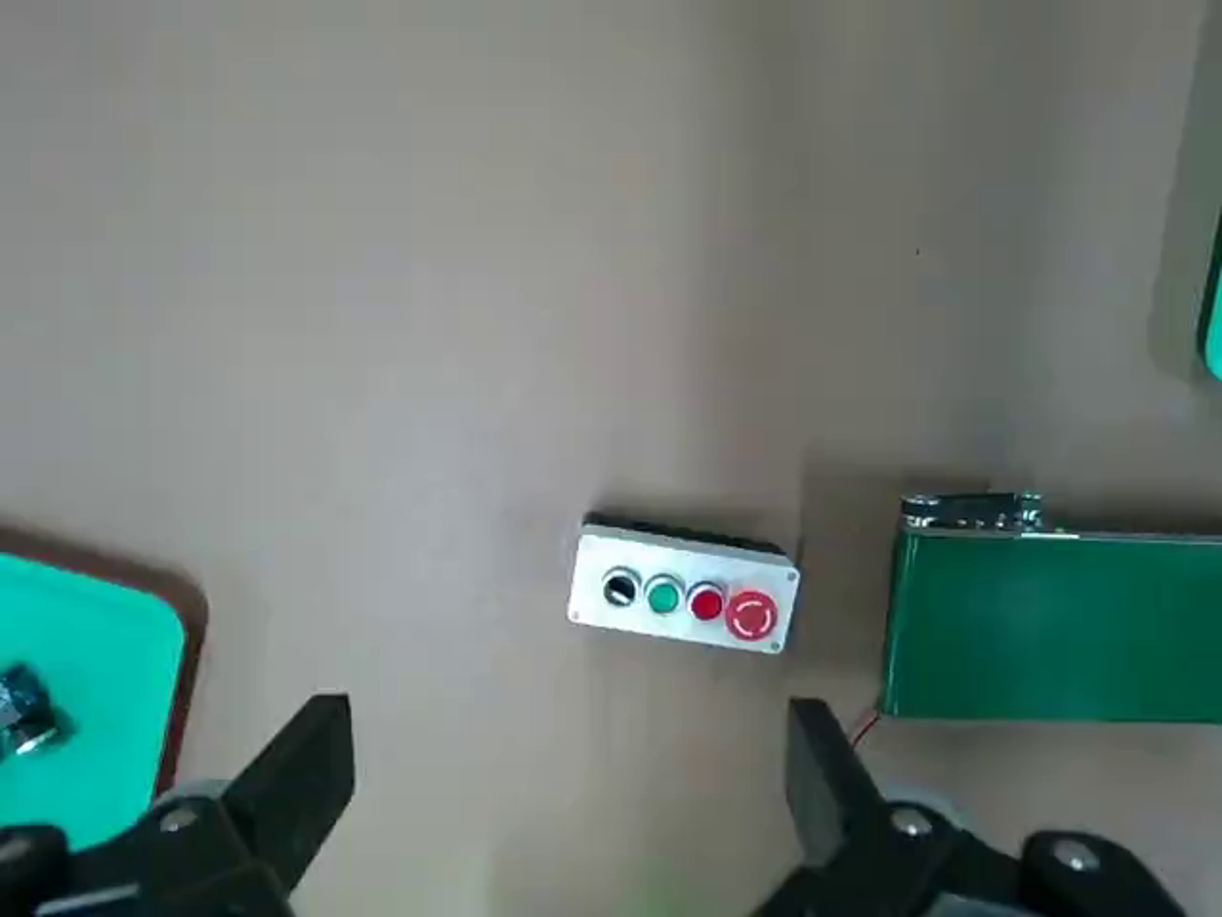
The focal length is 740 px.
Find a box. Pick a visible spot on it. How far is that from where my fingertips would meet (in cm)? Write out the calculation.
Where the fingertips would meet: at (575, 709), depth: about 15.6 cm
Box: at (686, 587), depth: about 56.2 cm
Ahead = object depth - fingertip depth = 56.2 - 15.6 = 40.6 cm
Right of the fingertips: about 6.3 cm
Down from the fingertips: about 3.9 cm
Straight-line distance = sqrt(ahead^2 + right^2 + down^2) = sqrt(40.6^2 + 6.3^2 + 3.9^2) = 41.3 cm
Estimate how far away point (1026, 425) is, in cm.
61.3
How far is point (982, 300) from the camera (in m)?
0.59
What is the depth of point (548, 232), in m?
0.58
